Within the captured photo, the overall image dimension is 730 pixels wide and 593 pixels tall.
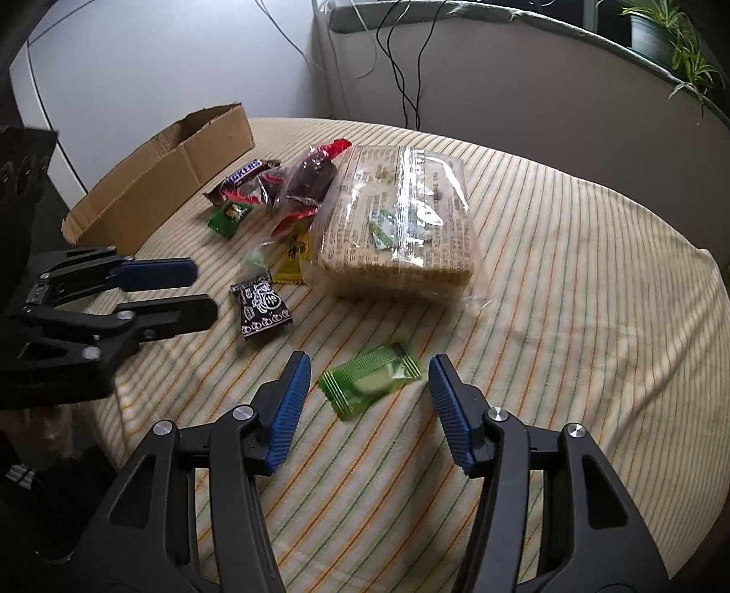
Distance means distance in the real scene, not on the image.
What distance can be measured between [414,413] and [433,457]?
2.3 centimetres

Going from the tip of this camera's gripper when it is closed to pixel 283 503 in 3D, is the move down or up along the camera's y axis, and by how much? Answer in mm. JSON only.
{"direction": "down", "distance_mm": 60}

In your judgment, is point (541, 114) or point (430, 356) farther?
point (541, 114)

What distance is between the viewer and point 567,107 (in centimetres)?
34.5

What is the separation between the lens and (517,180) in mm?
212

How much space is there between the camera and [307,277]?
15.6 cm

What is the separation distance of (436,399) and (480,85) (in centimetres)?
58.2

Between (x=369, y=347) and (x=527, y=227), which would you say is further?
(x=527, y=227)

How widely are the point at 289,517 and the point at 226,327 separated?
0.113 meters

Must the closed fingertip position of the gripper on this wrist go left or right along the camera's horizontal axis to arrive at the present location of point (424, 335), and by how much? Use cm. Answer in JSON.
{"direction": "right", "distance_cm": 2.9}

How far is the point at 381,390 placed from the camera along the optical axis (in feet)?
0.401

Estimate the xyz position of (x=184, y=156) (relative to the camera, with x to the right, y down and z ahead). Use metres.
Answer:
(-0.189, -0.137, 0.225)

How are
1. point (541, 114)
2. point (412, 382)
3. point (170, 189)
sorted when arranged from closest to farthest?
point (412, 382), point (170, 189), point (541, 114)

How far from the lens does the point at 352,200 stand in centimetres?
15.9

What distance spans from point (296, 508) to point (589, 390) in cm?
15.4

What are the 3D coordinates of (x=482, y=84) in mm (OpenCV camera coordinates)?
(231, -404, 414)

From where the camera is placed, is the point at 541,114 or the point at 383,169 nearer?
the point at 383,169

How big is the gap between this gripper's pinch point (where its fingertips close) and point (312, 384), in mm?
29

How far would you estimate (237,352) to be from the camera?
14.4cm

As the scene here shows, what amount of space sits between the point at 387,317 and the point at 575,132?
55.3 centimetres

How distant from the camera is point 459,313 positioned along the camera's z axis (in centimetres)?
14.5

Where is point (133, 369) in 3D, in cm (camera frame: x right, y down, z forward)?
(-16.2, 5.7, 13.9)

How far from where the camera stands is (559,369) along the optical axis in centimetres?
11.6

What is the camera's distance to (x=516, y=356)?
125 mm

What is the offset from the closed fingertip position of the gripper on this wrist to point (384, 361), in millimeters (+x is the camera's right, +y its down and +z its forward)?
(8, -2, 0)

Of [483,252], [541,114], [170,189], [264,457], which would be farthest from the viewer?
[541,114]

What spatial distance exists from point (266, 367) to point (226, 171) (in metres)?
0.255
